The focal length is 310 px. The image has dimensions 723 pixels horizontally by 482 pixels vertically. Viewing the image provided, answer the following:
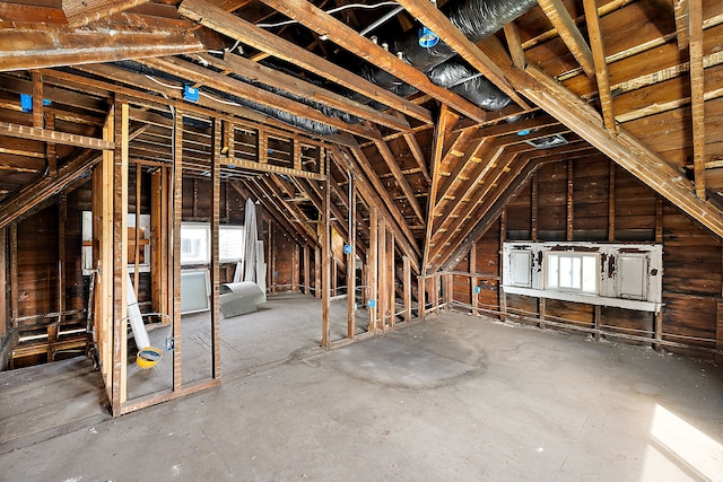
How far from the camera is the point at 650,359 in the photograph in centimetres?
375

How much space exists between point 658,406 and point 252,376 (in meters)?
3.73

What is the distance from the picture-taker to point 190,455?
2094mm

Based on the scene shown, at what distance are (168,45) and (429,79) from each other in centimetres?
169

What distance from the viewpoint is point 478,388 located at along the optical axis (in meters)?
3.02

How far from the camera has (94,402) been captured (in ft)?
8.87

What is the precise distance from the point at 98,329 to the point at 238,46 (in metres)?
3.54

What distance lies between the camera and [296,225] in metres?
6.92

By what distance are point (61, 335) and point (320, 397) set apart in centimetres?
445

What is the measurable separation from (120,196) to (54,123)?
1132mm

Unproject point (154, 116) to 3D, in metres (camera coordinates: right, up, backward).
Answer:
(-1.98, 1.19, -3.00)

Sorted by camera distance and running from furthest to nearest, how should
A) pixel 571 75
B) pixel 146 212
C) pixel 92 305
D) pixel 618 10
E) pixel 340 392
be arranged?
pixel 146 212, pixel 92 305, pixel 340 392, pixel 571 75, pixel 618 10

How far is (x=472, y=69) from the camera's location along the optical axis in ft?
7.54

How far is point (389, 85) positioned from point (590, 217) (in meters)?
3.82

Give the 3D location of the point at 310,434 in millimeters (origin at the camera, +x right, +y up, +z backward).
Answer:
(-381, -1433, -2322)

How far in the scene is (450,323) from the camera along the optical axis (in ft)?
17.2

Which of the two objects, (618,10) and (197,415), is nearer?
(618,10)

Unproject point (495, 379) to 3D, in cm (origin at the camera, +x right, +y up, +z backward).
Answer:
(137, -143, -321)

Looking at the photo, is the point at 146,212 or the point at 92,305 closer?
the point at 92,305

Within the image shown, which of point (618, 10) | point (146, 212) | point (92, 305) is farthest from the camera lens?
point (146, 212)

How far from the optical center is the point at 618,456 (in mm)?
2096

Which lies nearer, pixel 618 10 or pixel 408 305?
pixel 618 10

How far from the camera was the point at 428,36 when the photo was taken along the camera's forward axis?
5.99 ft
